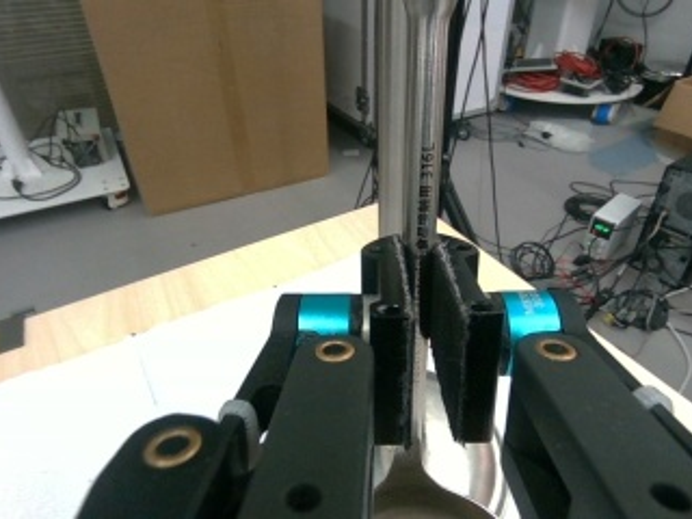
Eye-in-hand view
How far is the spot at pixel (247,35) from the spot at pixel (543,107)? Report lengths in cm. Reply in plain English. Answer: The distance of the spot at pixel (247,35) from the spot at pixel (543,107) is about 178.7 centimetres.
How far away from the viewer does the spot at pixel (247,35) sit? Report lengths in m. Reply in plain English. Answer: The z-distance from the camera to the spot at pixel (247,35) is 1.559 metres.
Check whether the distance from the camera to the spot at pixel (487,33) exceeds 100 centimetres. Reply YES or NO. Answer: YES
